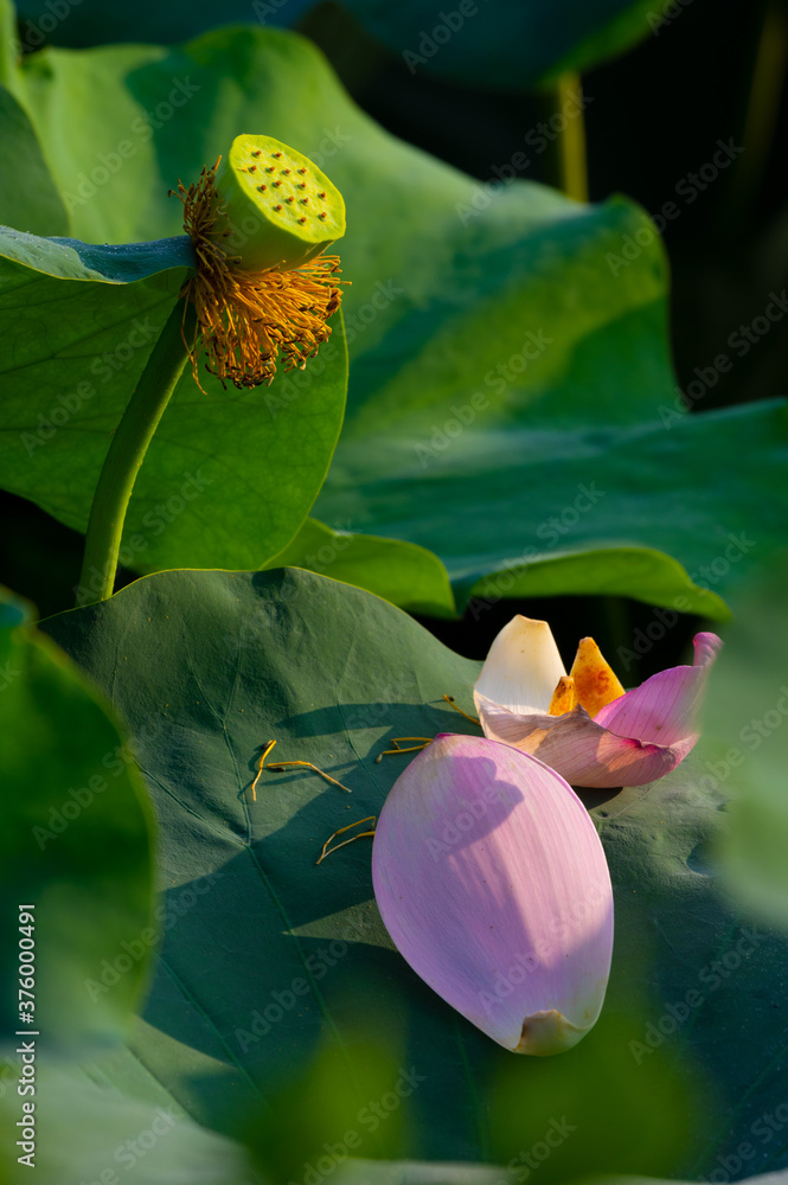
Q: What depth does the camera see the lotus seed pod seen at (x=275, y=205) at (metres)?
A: 0.468 m, roughly.
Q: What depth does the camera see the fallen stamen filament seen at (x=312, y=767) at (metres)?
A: 0.536 m, roughly.
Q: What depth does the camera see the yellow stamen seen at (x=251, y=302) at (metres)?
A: 0.493 m, roughly.
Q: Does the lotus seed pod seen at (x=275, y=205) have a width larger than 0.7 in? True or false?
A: true
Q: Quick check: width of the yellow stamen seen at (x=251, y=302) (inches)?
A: Somewhere near 2.6 in.
